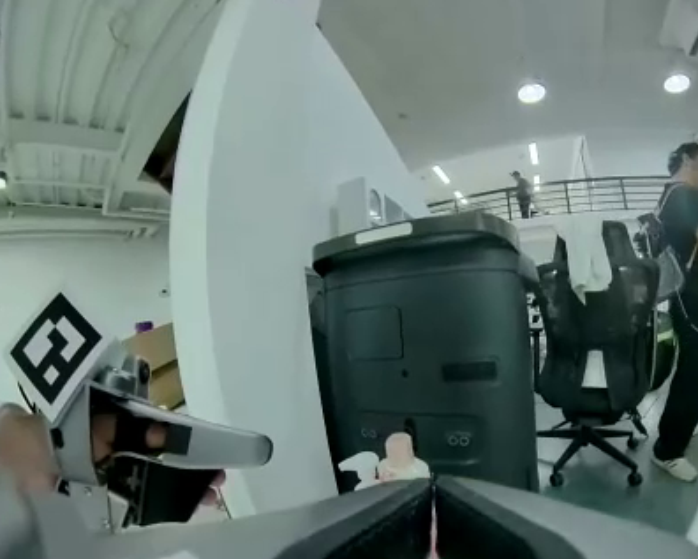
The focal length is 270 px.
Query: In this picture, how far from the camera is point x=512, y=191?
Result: around 4.95 metres
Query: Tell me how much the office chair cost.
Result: Can't tell from the photo.
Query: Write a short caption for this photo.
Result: A gripper's view of a big dark bin beside a white wall in a bright indoor workspace.
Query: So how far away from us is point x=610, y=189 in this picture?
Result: around 3.57 metres
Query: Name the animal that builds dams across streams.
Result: The beaver.
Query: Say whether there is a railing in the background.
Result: Yes, a dark railing runs along the upper level.
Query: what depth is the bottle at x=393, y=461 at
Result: around 0.24 metres
